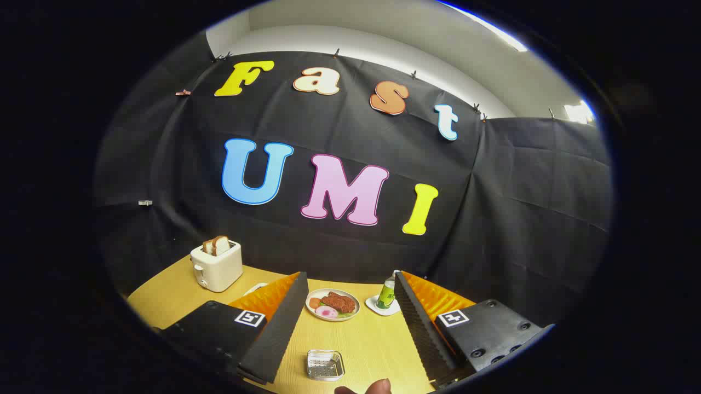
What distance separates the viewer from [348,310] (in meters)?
0.492

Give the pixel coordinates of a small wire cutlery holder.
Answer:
(325, 365)

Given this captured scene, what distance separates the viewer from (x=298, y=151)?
0.613 meters

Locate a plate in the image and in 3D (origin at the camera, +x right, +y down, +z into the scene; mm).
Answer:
(332, 304), at (-76, 392, 519)

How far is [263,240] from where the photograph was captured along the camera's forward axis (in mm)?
659

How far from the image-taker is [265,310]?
0.250ft

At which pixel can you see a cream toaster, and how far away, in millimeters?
(216, 266), 410 millimeters

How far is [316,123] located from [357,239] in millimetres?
562

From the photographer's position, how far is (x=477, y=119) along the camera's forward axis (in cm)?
79.9

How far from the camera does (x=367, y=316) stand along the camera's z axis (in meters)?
0.505

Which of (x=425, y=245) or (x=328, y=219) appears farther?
(x=425, y=245)

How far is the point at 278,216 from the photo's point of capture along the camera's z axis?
65.3 cm

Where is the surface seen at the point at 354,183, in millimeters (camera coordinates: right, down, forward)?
(-2, -94, 689)

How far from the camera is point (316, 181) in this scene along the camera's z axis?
2.148 feet

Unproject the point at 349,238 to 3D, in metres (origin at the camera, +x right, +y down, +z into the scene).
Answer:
(-0.025, 0.163, 0.739)

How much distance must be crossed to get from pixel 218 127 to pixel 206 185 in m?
0.279

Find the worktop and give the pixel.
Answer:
[372, 339]

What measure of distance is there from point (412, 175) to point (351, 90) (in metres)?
0.500

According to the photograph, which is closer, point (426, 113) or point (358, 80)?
point (358, 80)

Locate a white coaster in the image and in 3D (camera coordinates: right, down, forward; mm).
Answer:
[373,303], at (71, 430, 580)

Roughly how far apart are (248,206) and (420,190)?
29.00 inches

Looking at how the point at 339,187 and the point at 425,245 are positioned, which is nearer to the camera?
the point at 339,187
